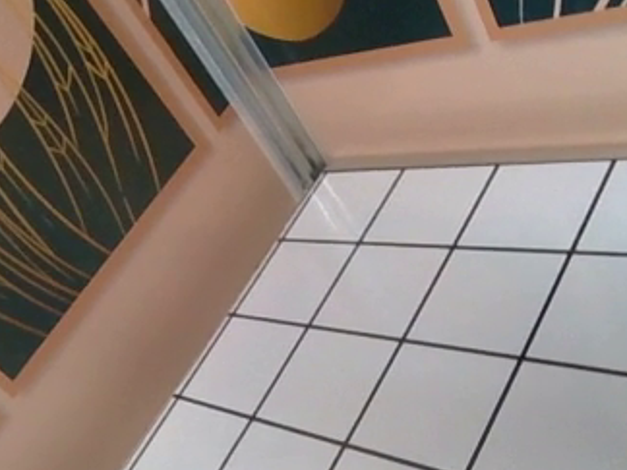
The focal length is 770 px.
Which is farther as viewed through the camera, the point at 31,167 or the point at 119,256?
the point at 119,256

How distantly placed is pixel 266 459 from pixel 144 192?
12.00 inches

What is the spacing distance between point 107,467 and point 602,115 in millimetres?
529

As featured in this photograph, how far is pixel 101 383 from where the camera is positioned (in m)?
0.719

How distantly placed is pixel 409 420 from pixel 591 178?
0.821 ft

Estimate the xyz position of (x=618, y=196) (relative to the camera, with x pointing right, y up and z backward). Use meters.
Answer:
(0.231, 0.027, -0.628)

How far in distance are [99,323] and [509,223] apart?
1.254 ft

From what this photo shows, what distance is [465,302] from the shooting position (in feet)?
2.039

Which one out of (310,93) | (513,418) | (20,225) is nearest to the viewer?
(513,418)

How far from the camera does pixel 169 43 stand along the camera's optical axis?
77.9cm

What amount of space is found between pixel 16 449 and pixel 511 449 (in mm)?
426

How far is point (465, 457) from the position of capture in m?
0.518

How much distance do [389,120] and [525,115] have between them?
5.56 inches

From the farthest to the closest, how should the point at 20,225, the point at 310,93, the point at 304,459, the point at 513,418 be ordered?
the point at 310,93 → the point at 20,225 → the point at 304,459 → the point at 513,418

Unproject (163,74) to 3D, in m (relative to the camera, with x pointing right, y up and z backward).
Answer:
(-0.151, 0.160, -0.774)

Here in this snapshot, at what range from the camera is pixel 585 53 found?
644 mm

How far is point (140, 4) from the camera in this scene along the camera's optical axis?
29.60 inches

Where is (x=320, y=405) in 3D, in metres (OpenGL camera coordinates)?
(0.005, -0.138, -0.614)

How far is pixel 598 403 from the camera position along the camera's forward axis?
1.656ft

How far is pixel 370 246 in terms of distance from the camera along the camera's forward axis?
2.390 feet

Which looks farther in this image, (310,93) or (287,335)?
(310,93)

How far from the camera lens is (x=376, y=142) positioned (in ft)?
2.754

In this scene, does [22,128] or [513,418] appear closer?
[513,418]
